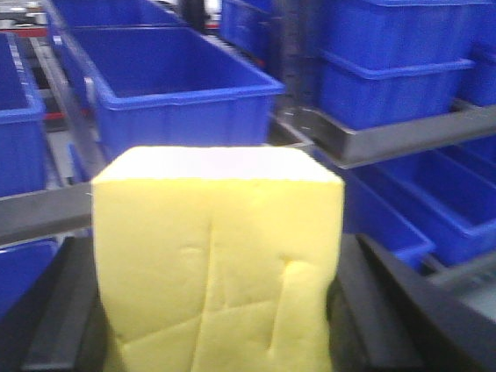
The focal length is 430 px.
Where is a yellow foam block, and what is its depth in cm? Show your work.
Position in the image: (218, 239)
Edge pixels: (97, 259), (336, 259)
Size in the image = 336 - 97 = 239 px
Actual size: about 4.8 cm
Depth = focal length * actual size / size in the image = 430 * 4.8 / 239 = 8.6 cm
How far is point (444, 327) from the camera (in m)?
0.07
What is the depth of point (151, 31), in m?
1.28
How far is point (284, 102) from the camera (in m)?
1.05
